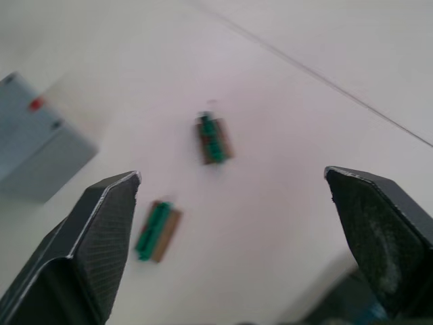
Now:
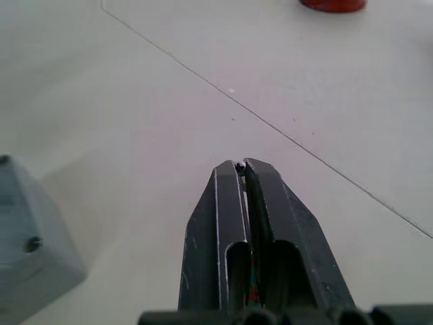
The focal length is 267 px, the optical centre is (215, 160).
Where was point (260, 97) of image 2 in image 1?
out of view
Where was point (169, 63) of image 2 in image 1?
out of view
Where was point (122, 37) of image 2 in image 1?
out of view
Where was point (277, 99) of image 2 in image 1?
out of view
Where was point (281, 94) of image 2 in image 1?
out of view
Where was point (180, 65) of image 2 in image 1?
out of view
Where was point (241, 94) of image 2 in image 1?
out of view
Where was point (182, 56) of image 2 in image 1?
out of view
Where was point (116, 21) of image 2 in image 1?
out of view
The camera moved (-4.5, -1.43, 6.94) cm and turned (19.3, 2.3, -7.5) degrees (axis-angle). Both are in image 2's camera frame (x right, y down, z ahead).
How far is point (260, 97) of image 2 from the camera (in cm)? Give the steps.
In image 1: out of view, so can't triangulate
Depth ≈ 27.3 cm
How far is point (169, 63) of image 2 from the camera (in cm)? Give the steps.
In image 1: out of view, so can't triangulate
Depth ≈ 31.9 cm
